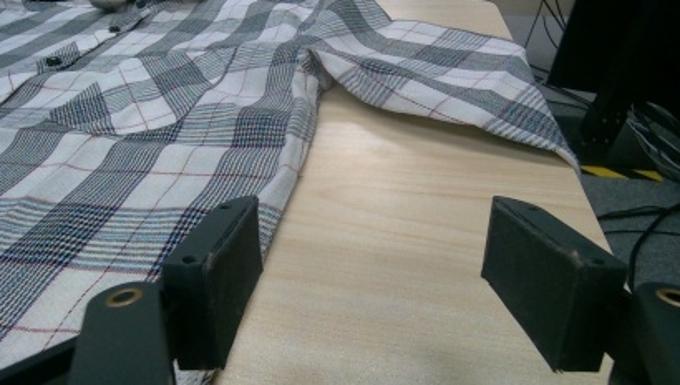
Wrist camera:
(1) The shirt at (156, 120) is how far from the camera in cm? Digits only.
Solution: 23.7
(2) please estimate depth for the surface at (30, 294)
(in cm) Digits only.
Solution: 14.4
(3) If you stretched a string from the surface at (30, 294) straight to the shirt at (156, 120), how long would it be in cm? Digits only.
Solution: 12.8
(4) Quick one: depth of the surface at (350, 77) in cm? Digits only.
Solution: 24.1
(5) How far from the camera would you say the surface at (302, 185) is in cm? Digits only.
Solution: 18.6
(6) Estimate depth: the surface at (161, 206). (in cm) Digits only.
Solution: 17.8
(7) From the camera, how far is the surface at (297, 319) in cm? Digits only.
Solution: 13.2
